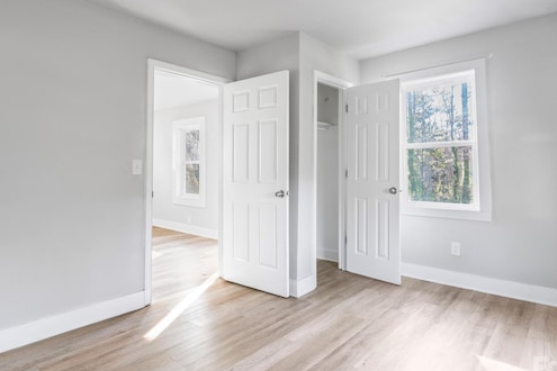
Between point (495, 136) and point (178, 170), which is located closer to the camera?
point (495, 136)

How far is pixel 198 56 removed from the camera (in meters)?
3.34

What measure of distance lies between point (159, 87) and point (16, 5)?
2.86 meters

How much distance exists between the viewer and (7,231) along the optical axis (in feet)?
7.42

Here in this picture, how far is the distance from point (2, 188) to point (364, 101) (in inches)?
127

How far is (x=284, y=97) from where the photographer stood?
3.04 m

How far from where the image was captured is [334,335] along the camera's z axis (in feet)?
7.75

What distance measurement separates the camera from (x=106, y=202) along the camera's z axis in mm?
2712

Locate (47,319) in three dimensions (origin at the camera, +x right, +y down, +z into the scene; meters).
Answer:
(-1.63, 0.95, 2.42)

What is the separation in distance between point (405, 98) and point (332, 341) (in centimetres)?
273

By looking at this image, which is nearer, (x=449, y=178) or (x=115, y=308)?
(x=115, y=308)

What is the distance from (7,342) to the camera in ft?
7.38

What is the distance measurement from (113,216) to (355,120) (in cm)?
261

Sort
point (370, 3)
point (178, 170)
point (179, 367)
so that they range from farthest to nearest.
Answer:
point (178, 170) → point (370, 3) → point (179, 367)

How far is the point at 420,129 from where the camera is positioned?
3597 millimetres

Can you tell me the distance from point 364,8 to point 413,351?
2.60m

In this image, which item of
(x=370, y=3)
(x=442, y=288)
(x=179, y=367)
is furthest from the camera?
(x=442, y=288)

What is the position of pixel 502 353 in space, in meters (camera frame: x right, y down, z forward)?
(1.43, 1.07, 2.07)

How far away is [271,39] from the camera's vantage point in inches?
131

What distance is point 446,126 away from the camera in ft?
11.2

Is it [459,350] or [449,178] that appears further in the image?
[449,178]

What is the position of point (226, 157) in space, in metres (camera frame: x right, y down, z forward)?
(-0.54, -0.30, 3.53)

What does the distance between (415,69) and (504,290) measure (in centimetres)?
239
